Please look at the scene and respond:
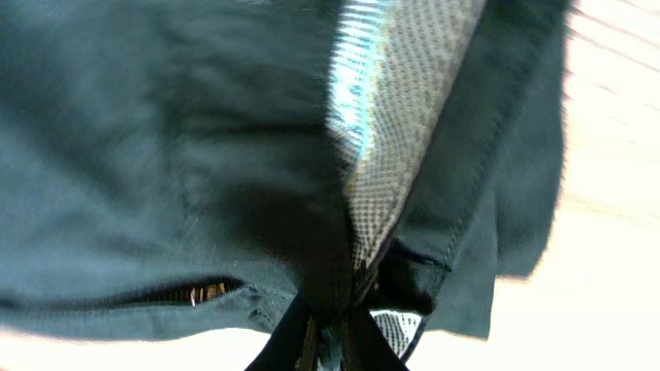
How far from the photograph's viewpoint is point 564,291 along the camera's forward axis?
0.150m

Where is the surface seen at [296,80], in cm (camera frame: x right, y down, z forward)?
(-1.2, -3.9, 12.8)

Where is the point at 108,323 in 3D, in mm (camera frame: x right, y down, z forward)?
(-122, 78, 186)

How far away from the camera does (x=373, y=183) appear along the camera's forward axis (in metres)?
0.137

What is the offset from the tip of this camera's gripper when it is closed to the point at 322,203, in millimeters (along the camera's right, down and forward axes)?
(-2, -27, 47)

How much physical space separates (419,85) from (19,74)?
157 mm

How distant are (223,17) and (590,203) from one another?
0.156m

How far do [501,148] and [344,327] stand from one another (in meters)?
0.098

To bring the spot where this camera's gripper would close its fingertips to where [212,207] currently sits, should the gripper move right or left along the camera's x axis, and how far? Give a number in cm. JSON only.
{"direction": "left", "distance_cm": 5.1}

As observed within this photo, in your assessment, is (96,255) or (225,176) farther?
(96,255)

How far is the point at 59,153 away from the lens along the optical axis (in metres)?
0.146

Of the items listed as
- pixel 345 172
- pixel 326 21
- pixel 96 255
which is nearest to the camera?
pixel 326 21

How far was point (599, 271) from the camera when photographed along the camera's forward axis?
0.142 metres

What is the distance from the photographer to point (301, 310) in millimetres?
76

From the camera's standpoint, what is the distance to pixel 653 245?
13.3 centimetres

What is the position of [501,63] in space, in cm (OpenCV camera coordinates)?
(6.2, -4.3, 11.8)

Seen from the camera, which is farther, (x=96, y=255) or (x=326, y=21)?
(x=96, y=255)

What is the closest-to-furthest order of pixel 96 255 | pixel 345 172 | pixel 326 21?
1. pixel 326 21
2. pixel 345 172
3. pixel 96 255

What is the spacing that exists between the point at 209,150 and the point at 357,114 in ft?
0.209

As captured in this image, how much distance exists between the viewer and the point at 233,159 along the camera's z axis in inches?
5.57

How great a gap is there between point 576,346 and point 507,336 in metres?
0.033

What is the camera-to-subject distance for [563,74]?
11.4 cm

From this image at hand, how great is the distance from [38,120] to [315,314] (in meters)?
0.146

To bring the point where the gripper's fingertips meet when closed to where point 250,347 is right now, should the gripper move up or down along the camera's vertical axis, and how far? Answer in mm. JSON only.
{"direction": "down", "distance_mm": 58}

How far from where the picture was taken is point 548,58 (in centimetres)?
11.3

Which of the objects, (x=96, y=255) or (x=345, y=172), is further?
(x=96, y=255)

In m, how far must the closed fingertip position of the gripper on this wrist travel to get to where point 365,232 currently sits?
0.047
